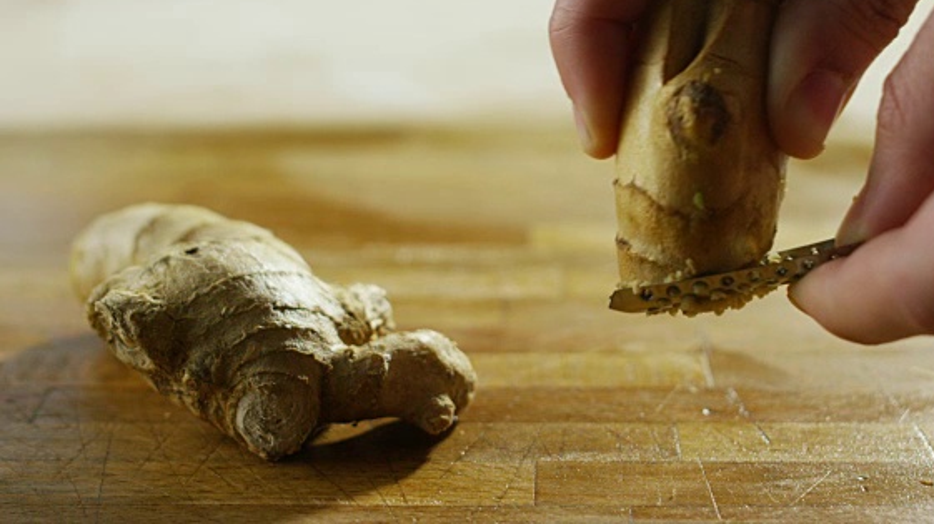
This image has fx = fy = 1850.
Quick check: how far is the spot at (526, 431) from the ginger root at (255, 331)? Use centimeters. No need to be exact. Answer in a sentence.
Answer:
The Euclidean distance from the spot at (526, 431) to the ginger root at (255, 331) measures 6 cm.
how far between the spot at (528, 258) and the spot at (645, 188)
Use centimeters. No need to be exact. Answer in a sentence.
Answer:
The spot at (645, 188) lies at a distance from the spot at (528, 258) of about 15 cm.
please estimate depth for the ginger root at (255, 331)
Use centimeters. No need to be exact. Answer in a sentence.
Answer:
From where the picture was taken, the ginger root at (255, 331) is about 40 cm away.
